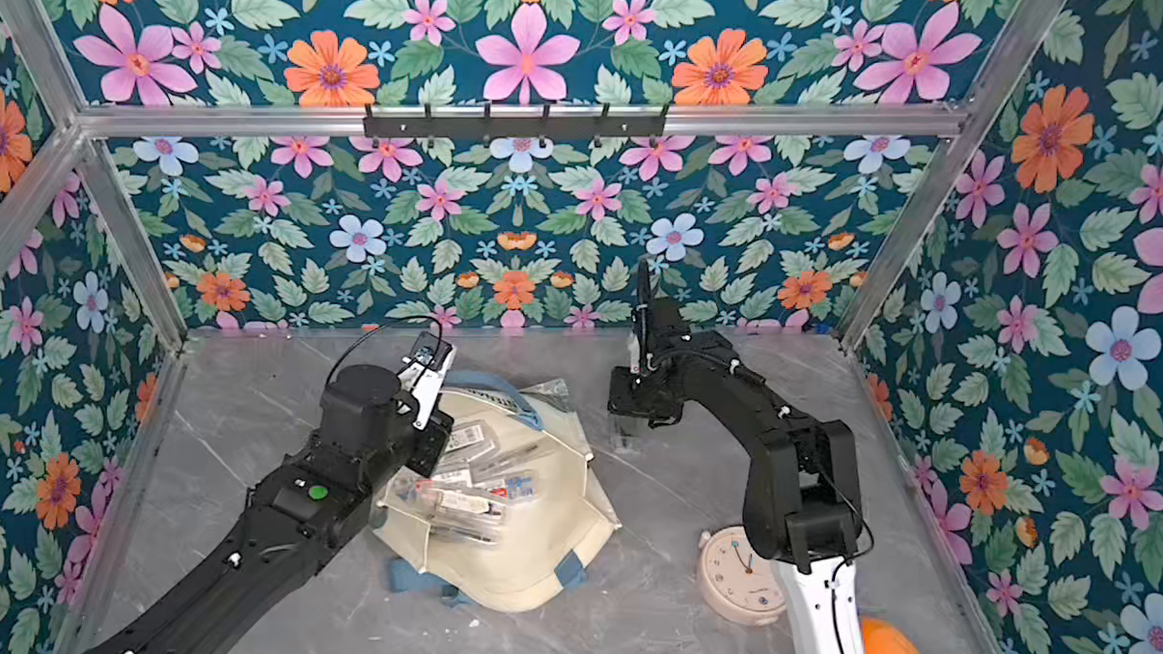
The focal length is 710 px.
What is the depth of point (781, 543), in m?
0.662
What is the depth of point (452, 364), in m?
0.721
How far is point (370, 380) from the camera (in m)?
0.618
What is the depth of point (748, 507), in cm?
70.2
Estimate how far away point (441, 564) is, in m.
0.836
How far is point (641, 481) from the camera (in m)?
1.050
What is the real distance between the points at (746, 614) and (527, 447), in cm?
36.0
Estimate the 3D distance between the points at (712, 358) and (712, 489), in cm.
31.3
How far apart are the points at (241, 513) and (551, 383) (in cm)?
56.0
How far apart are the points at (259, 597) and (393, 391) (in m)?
0.196
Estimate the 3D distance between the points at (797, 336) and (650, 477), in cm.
42.8
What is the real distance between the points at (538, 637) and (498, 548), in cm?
12.5
